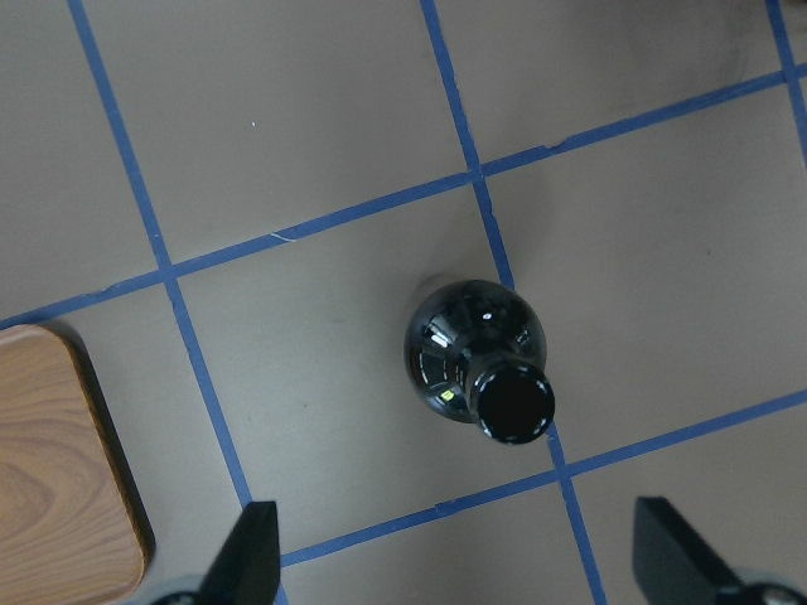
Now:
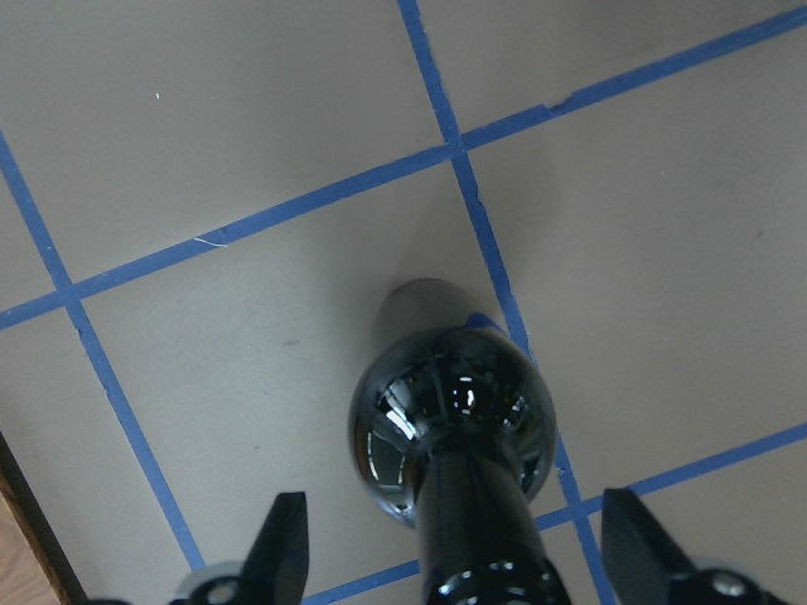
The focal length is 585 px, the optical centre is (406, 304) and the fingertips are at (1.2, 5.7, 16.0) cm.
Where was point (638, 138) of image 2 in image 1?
[616, 174]
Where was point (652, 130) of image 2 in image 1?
[626, 169]
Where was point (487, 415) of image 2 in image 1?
[504, 326]
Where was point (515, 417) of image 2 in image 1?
[521, 342]
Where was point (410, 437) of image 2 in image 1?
[446, 345]
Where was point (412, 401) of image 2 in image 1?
[448, 325]
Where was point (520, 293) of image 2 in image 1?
[521, 290]
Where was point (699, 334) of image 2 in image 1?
[661, 330]
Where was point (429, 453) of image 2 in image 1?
[463, 352]
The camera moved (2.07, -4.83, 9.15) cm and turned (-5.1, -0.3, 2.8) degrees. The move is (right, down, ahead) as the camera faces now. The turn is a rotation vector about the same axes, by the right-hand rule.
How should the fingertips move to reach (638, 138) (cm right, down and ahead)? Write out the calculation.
Same point in image 1: (616, 174)
Lens distortion: small
Corrected for the turn = (616, 174) rotated by (5.1, 0.3, -2.8) degrees = (617, 107)
Shift in y = 107 - 138 = -31 px
Pixels from centre = 107 - 304 = -197 px
Depth = (focal length × move down - pixels from centre × move ahead) / shift = (585 × (-4.83) - (-197) × 9.15) / (-31) = (-2825.55 - (-1802.55)) / (-31) = -1023 / (-31) = 33.0 cm
Right of the camera = (x - centre x) × depth / focal length = (638 - 406) × 33.0 / 585 = 13.1 cm
Down from the camera = (y - centre y) × depth / focal length = (138 - 304) × 33.0 / 585 = -9.4 cm
From the fingertips = (right, down, depth) - fingertips = (13.1, -9.4, 33.0) - (1.2, 5.7, 16.0) = (11.9, -15.1, 17.0) cm
Between the fingers? no
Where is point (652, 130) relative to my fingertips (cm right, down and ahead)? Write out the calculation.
Same point in image 1: (626, 169)
Lens distortion: small
Corrected for the turn = (626, 169) rotated by (5.1, 0.3, -2.8) degrees = (627, 101)
Shift in y = 101 - 130 = -29 px
Pixels from centre = 101 - 304 = -203 px
Depth = (focal length × move down - pixels from centre × move ahead) / shift = (585 × (-4.83) - (-203) × 9.15) / (-29) = (-2825.55 - (-1857.45)) / (-29) = -968.1 / (-29) = 33.4 cm
Right of the camera = (x - centre x) × depth / focal length = (652 - 406) × 33.4 / 585 = 14.0 cm
Down from the camera = (y - centre y) × depth / focal length = (130 - 304) × 33.4 / 585 = -9.9 cm
From the fingertips = (right, down, depth) - fingertips = (14.0, -9.9, 33.4) - (1.2, 5.7, 16.0) = (12.8, -15.6, 17.4) cm
Between the fingers? no
